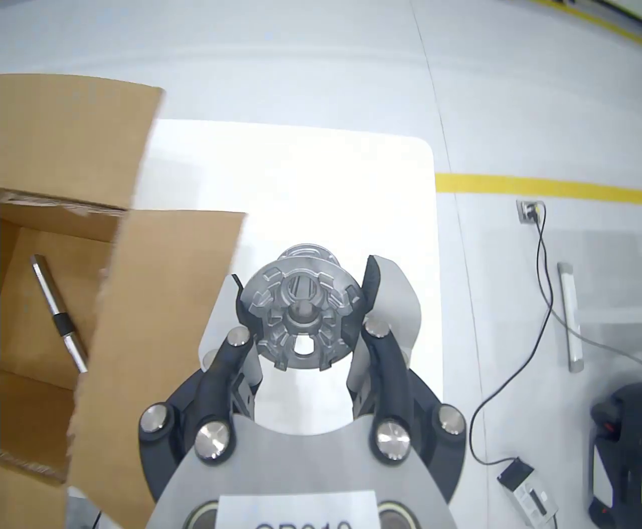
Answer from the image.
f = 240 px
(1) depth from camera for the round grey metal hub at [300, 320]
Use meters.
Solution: 0.107 m.
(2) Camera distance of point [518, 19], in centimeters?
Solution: It's 140.3 cm away.
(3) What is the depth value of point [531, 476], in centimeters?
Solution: The depth is 77.4 cm.
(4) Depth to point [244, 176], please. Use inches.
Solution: 15.4 in, roughly.
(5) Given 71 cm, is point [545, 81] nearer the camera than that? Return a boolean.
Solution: False
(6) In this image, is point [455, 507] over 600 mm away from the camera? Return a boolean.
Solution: True
